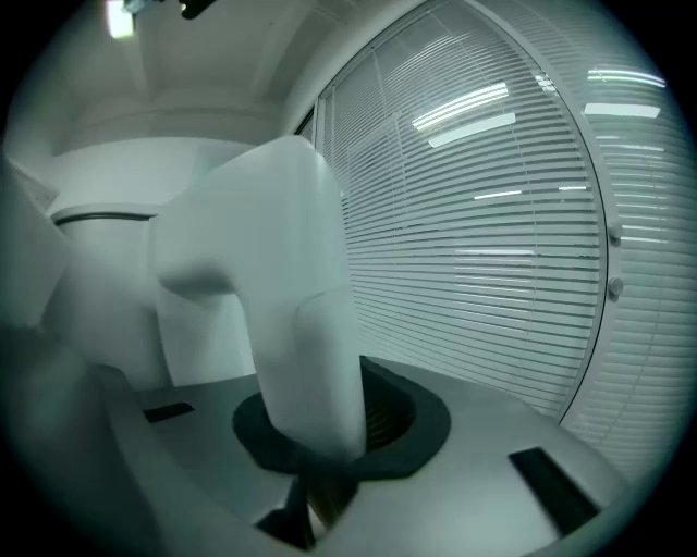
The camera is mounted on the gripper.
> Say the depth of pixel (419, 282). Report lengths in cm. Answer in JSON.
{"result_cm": 48.6}
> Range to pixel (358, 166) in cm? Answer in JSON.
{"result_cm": 66.0}
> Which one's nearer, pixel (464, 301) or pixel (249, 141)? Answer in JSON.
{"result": "pixel (464, 301)"}
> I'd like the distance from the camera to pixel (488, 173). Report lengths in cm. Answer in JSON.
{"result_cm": 29.6}
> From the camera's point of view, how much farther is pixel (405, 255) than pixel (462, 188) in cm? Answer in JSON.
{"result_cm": 16.3}
